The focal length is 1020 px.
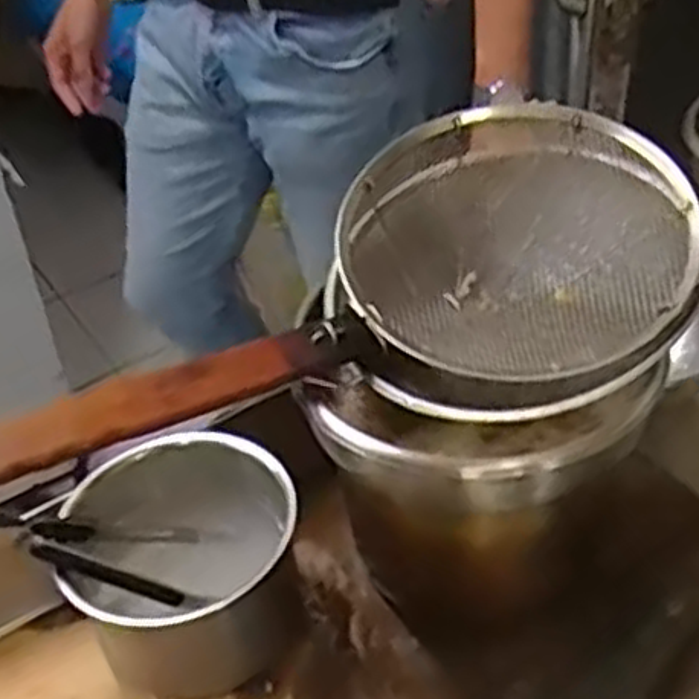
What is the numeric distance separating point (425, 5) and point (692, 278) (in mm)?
627

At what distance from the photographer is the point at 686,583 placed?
0.756 m

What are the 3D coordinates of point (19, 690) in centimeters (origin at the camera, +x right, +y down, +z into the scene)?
(-21.5, 22.2, 68.6)

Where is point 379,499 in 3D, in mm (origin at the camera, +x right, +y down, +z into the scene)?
(19, 94, 642)

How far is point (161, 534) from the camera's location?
27.84 inches

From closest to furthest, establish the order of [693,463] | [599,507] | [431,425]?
[431,425] → [599,507] → [693,463]

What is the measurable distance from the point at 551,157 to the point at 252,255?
1.005 meters

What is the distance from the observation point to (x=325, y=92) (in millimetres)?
1090

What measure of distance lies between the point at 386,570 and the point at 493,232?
0.261 meters

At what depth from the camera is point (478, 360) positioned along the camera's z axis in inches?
24.34

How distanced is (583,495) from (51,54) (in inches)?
34.22

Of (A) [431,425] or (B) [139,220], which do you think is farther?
(B) [139,220]

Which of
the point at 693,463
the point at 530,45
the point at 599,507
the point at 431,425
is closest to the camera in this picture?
the point at 431,425

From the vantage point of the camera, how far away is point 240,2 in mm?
1051

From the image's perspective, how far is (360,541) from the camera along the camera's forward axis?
0.773 metres

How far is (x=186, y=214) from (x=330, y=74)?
284 millimetres

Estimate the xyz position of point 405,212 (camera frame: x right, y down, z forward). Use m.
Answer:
(0.039, -0.096, 0.712)

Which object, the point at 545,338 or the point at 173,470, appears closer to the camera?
the point at 545,338

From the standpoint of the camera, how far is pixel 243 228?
131.6cm

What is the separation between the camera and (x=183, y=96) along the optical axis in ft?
3.792

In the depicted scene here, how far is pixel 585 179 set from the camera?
703 millimetres

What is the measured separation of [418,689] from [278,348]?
248 millimetres

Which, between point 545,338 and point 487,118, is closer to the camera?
point 545,338
